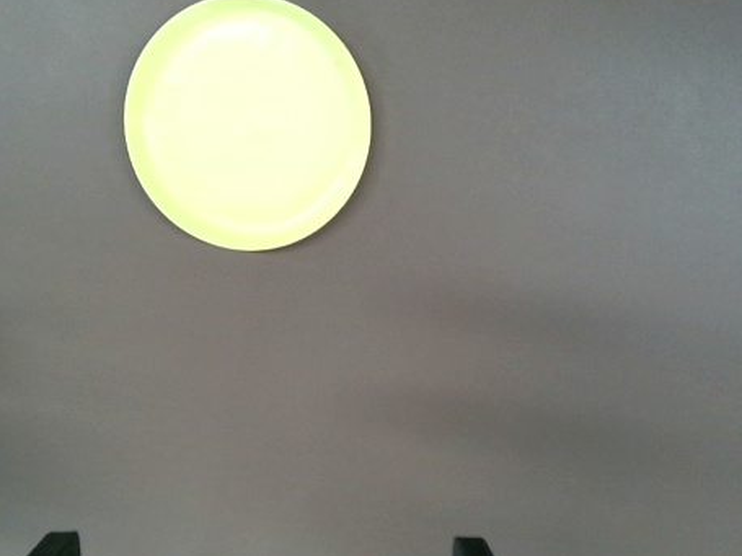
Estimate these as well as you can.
Width across the yellow plate located at (248,101), please. In millimetres, please. Roughly is fine. Number only.
186
